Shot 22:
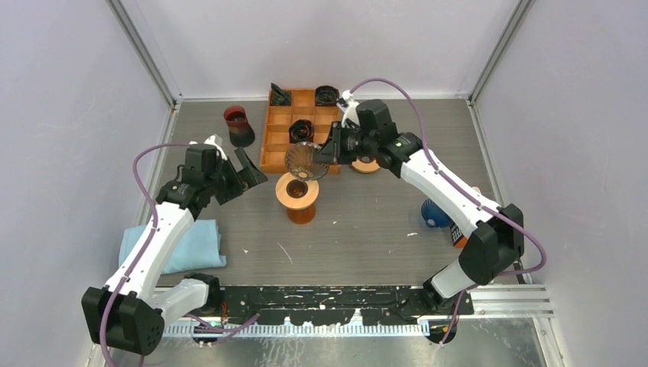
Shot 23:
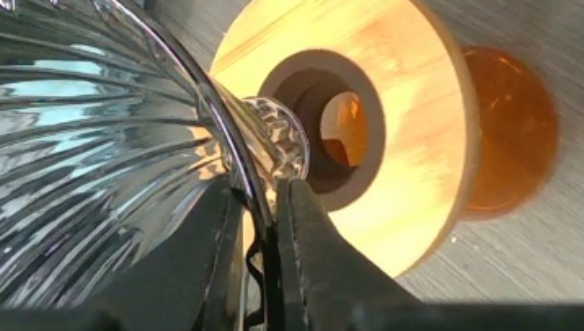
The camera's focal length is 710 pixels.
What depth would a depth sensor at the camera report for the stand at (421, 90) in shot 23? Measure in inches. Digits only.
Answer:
9.2
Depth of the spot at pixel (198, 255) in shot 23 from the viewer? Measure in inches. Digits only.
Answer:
3.9
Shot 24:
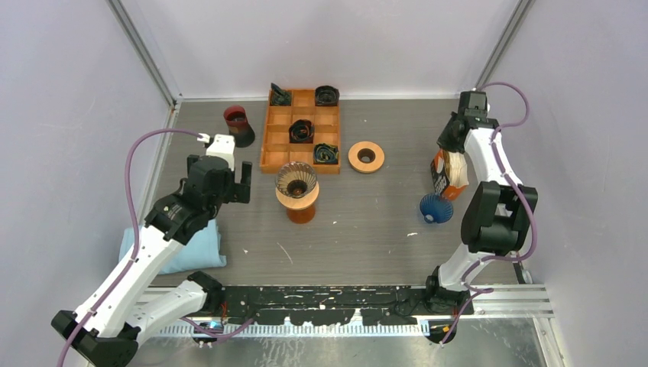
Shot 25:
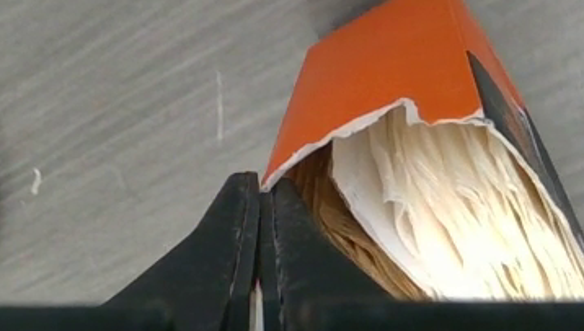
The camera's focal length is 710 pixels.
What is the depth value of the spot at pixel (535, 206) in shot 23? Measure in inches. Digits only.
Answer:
14.1
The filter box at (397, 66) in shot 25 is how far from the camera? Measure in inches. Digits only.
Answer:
6.7
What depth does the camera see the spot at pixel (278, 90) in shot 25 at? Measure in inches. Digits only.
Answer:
10.9
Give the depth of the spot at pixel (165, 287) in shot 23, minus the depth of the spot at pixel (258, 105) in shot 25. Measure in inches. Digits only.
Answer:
-7.6
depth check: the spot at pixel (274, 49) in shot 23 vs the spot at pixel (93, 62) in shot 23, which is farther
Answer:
spot at pixel (274, 49) in shot 23
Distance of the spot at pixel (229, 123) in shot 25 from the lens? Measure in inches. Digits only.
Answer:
11.2
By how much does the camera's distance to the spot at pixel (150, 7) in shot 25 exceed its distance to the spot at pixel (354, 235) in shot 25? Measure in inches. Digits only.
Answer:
4.8
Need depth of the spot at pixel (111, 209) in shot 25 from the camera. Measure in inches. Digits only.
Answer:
12.0
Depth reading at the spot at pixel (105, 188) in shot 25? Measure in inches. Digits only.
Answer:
11.9
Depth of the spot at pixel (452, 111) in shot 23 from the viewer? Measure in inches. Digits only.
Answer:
9.0
